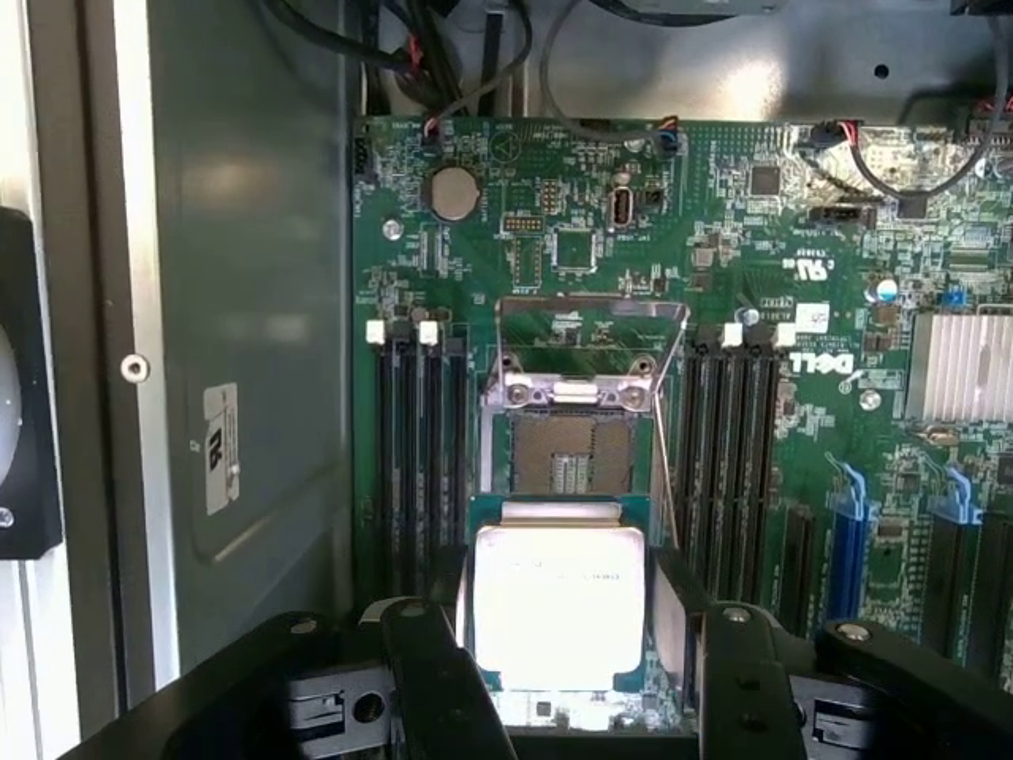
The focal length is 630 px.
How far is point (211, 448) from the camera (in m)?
0.145
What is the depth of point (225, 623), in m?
0.155
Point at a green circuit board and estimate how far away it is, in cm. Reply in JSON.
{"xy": [757, 225], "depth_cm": 24.3}
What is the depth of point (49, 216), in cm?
10.0
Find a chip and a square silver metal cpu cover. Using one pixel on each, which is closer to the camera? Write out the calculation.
Chip: pixel (765, 181), depth ≈ 24.0 cm
Square silver metal cpu cover: pixel (557, 605), depth ≈ 13.8 cm
Depths: 13.8 < 24.0
Closer to the camera: square silver metal cpu cover
